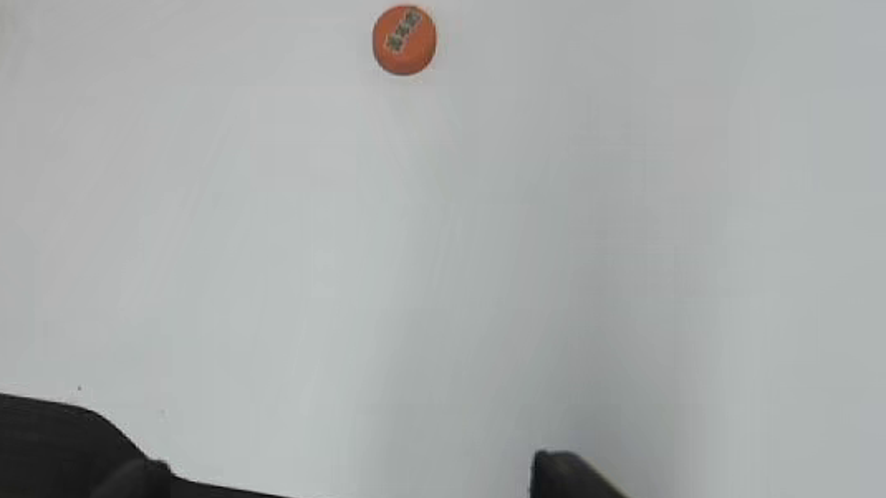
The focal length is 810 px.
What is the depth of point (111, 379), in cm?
36.3
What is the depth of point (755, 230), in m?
0.35
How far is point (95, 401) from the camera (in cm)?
36.1
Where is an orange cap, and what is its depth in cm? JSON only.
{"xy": [406, 30], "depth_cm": 37.4}
